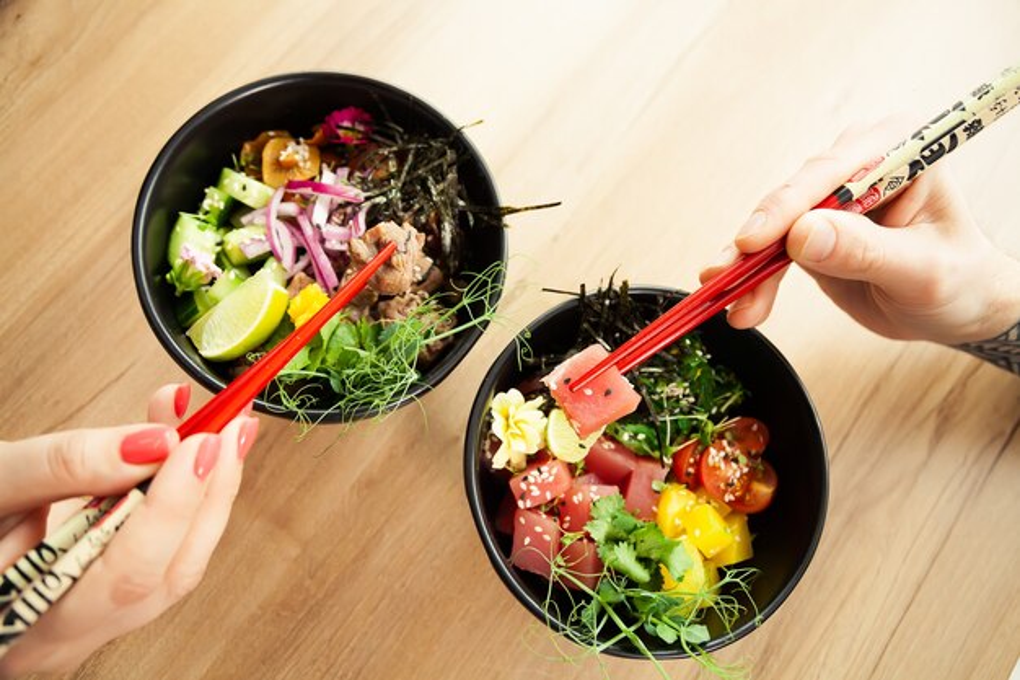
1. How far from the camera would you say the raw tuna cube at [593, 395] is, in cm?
47.6
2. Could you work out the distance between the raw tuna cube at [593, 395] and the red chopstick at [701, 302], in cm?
5.7
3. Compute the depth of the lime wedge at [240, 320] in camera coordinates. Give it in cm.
48.7
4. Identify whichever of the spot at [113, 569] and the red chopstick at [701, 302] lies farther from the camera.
red chopstick at [701, 302]
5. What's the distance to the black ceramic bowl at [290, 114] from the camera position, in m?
0.518
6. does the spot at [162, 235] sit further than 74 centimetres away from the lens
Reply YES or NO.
NO.
